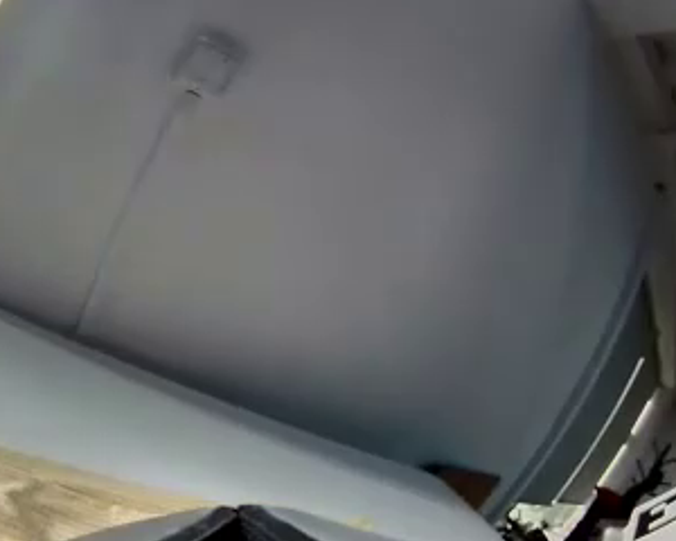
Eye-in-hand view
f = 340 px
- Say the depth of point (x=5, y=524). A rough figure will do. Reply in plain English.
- Close to 11 centimeters.
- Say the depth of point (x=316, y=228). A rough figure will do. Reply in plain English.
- Close to 67 centimeters.
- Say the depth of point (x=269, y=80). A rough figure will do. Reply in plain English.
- Close to 59 centimeters.
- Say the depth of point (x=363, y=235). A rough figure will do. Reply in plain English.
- Close to 72 centimeters.
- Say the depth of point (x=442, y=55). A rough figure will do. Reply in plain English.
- Close to 76 centimeters.
